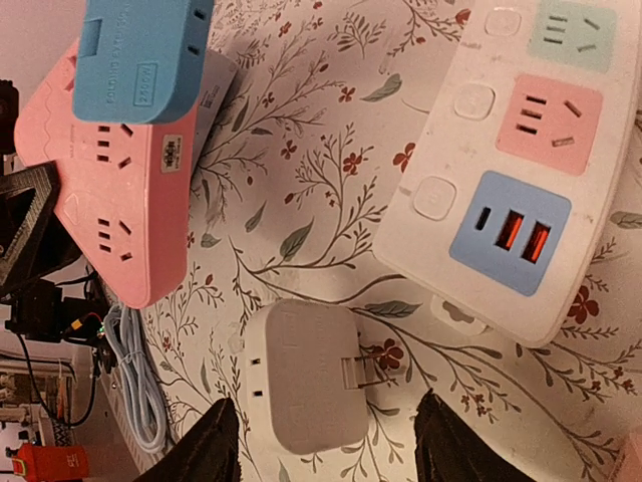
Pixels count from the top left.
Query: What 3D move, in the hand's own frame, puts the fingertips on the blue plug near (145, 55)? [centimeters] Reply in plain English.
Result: Measured from the fingertips in the gripper frame, the blue plug near (145, 55) lies 5.8 cm left, 10.3 cm up and 4.4 cm forward.
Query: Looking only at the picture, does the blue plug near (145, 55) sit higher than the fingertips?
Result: Yes.
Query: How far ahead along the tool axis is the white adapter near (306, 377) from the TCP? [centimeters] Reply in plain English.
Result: The fingertips would draw level with the white adapter near (306, 377) after a forward move of 2.1 cm.
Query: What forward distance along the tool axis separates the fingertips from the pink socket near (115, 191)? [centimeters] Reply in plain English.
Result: The approach-axis offset between the TCP and the pink socket near (115, 191) is 6.0 cm.
